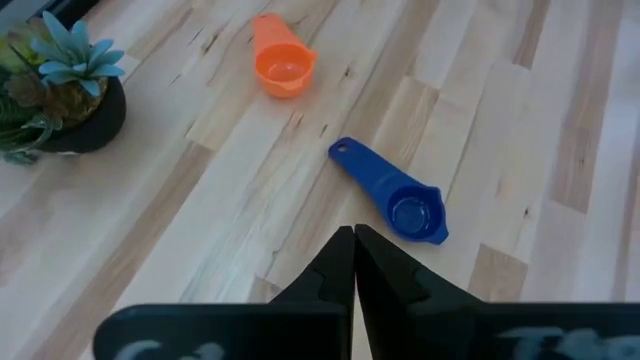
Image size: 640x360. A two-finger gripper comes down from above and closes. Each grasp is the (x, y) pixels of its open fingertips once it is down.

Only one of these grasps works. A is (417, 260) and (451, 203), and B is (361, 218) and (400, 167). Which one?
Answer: B

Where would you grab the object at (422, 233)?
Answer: [[355, 225], [421, 169]]

